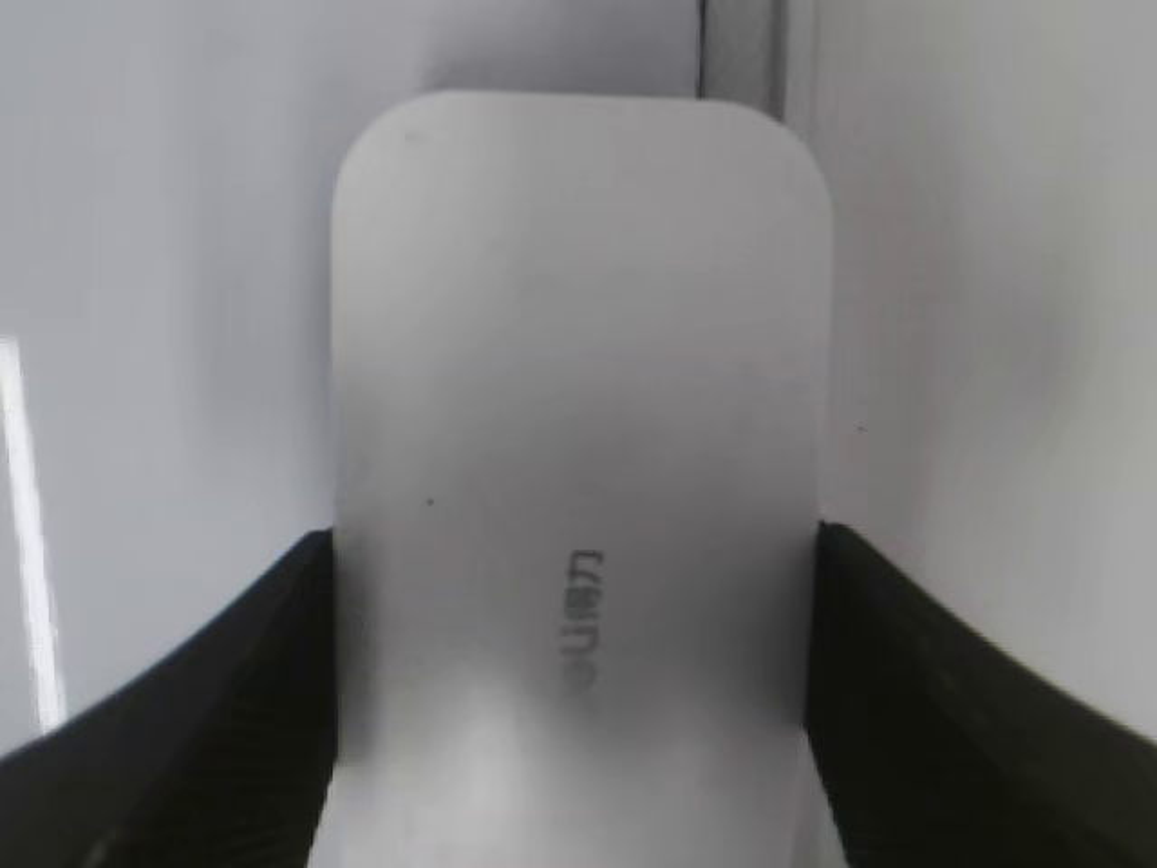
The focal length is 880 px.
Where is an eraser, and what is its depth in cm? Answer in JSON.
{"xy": [579, 362], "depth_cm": 10.5}
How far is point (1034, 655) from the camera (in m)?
0.176
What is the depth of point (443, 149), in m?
0.103
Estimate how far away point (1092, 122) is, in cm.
16.0
